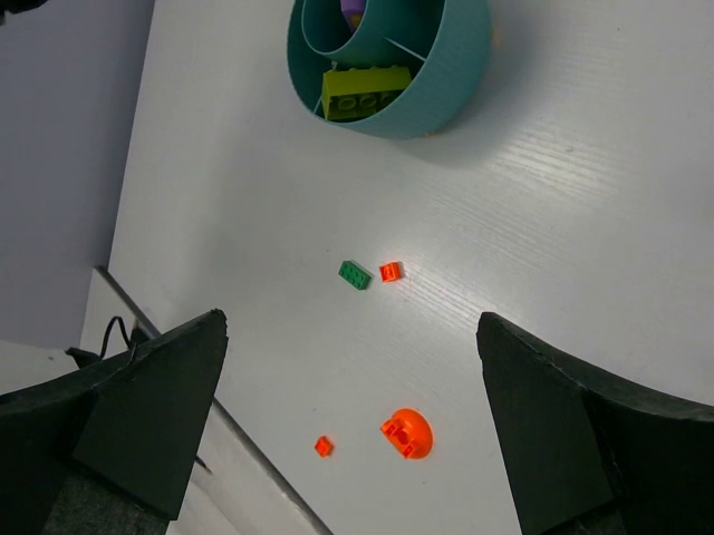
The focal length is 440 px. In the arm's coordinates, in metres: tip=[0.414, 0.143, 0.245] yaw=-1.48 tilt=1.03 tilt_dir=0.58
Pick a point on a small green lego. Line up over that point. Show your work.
Small green lego: at (353, 273)
Where the gripper would land: (550, 286)
Offset right in the image ≈ -0.186 m
Offset up in the image ≈ 0.006 m
Image right, in the arm's axes = (cos(yaw), sin(yaw)) = (cos(-1.48), sin(-1.48)) = (0.091, -0.996)
Image up, in the arm's axes = (-sin(yaw), cos(yaw)) = (0.996, 0.091)
Move = offset right × image right + offset up × image up = -0.186 × (0.091, -0.996) + 0.006 × (0.996, 0.091) = (-0.011, 0.186) m
Target = tip + move = (0.414, 0.143) + (-0.011, 0.186) = (0.403, 0.329) m
Distance to move = √((-0.011)² + 0.186²) = 0.186 m
Lined up to begin with (within 0.02 m)? 0.186 ≥ 0.02, so no
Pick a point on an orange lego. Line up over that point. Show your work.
Orange lego: at (407, 429)
Where the gripper would land: (550, 286)
Offset right in the image ≈ -0.124 m
Offset up in the image ≈ -0.136 m
Image right, in the arm's axes = (cos(yaw), sin(yaw)) = (cos(-1.48), sin(-1.48)) = (0.091, -0.996)
Image up, in the arm's axes = (-sin(yaw), cos(yaw)) = (0.996, 0.091)
Move = offset right × image right + offset up × image up = -0.124 × (0.091, -0.996) + (-0.136) × (0.996, 0.091) = (-0.147, 0.111) m
Target = tip + move = (0.414, 0.143) + (-0.147, 0.111) = (0.267, 0.254) m
Distance to move = √((-0.147)² + 0.111²) = 0.184 m
Lined up to begin with (within 0.02 m)? 0.184 ≥ 0.02, so no
